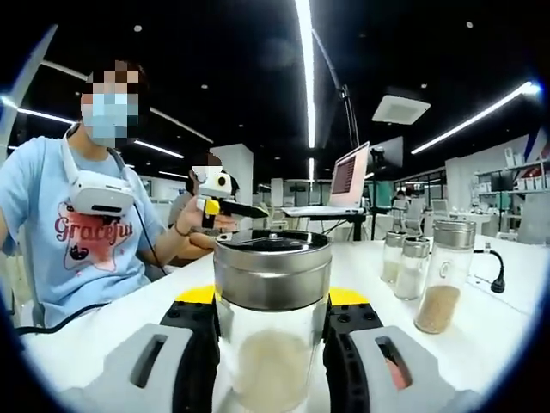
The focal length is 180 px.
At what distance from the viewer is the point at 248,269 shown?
6.6cm

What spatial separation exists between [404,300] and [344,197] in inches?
21.79

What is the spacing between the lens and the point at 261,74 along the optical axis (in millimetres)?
2115

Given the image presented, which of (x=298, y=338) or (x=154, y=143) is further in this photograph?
(x=154, y=143)

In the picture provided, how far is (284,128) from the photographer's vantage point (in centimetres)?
397.0

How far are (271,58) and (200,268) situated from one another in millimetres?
2470

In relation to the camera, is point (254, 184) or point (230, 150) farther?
point (254, 184)

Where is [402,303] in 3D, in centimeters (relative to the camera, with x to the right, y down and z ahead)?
(18.8, 14.1, 18.6)

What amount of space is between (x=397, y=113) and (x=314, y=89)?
5.281ft

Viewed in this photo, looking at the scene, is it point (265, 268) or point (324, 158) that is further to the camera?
point (324, 158)

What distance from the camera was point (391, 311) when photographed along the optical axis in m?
0.174

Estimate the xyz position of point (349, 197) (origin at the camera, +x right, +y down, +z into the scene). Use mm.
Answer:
(291, -33, 656)

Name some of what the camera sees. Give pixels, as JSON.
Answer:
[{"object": "person", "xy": [78, 232]}, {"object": "white table", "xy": [507, 327]}, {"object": "glass seasoning bottle", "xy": [271, 258]}]

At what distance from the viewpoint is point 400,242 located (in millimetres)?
255

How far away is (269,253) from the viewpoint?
2.57 inches

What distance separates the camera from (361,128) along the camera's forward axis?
3.432 meters

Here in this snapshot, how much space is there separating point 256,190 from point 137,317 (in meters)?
5.500

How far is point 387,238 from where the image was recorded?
28.3cm
